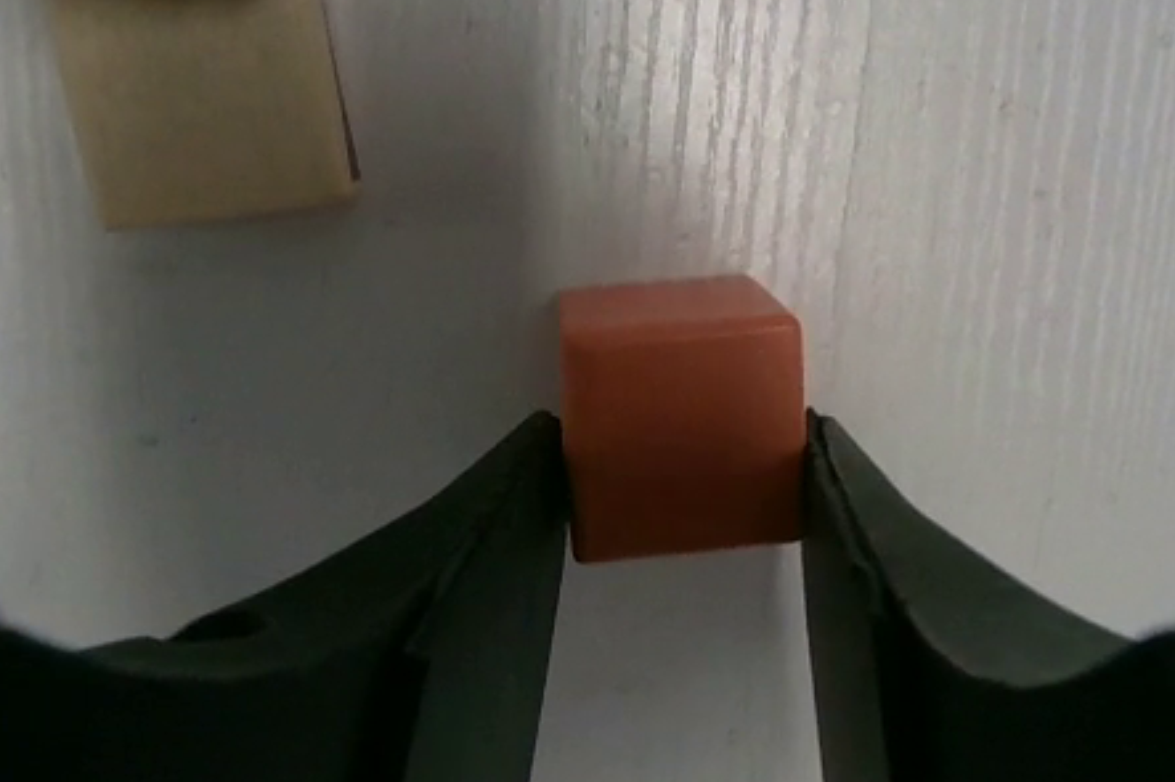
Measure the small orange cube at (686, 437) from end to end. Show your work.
Physical span ≈ 3.6 cm
Endpoints: (672, 282), (697, 549)
Span in the image = √((697 − 672)² + (549 − 282)²) = 268 px
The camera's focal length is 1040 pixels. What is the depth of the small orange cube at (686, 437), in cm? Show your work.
Depth = focal length × physical span ÷ span in the image = 1040 × 3.6 ÷ 268 = 14.0 cm
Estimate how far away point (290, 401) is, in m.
0.15
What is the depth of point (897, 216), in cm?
15.6
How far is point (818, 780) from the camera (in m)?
0.18
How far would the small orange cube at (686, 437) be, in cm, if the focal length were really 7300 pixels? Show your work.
Depth = focal length × physical span ÷ span in the image = 7300 × 3.6 ÷ 268 = 98.1 cm
